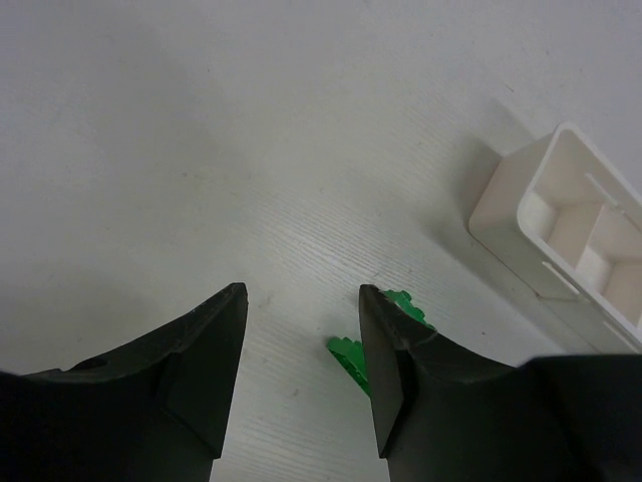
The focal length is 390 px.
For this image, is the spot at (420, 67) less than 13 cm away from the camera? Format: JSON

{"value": false}

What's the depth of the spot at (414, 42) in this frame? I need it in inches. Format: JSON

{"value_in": 12.1}

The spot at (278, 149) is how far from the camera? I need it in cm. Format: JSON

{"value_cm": 26.5}

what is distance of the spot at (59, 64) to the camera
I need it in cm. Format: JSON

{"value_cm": 22.2}

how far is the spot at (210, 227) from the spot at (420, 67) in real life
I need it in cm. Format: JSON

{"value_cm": 20.7}

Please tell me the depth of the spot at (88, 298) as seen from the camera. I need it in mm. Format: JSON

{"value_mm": 222}

